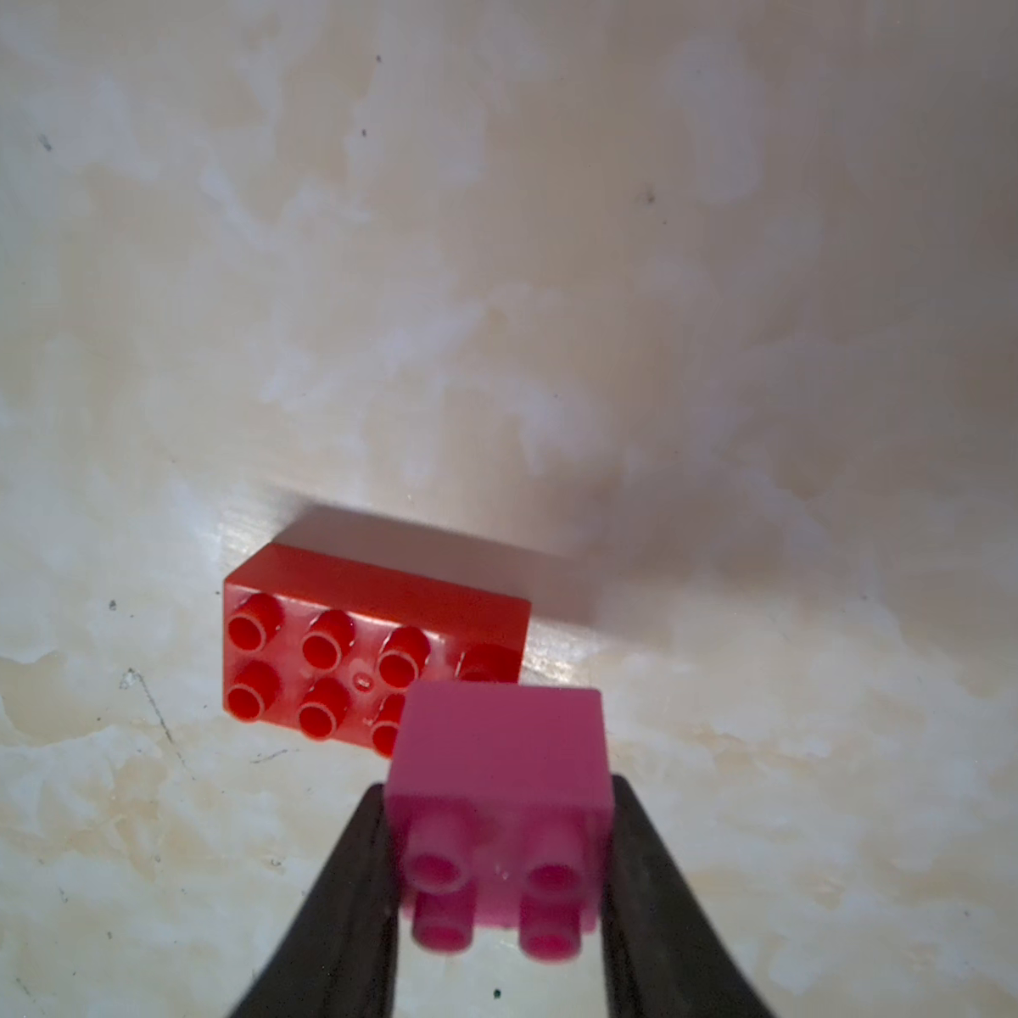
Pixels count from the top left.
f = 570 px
At what distance from the camera does the pink square brick @ <500, 769> appear?
A: 3.2 in
B: 11.0 in
C: 6.0 in
A: 3.2 in
The pink square brick @ <500, 769> width?
A: 1.2 in
B: 0.7 in
C: 2.2 in
D: 3.9 in
A: 1.2 in
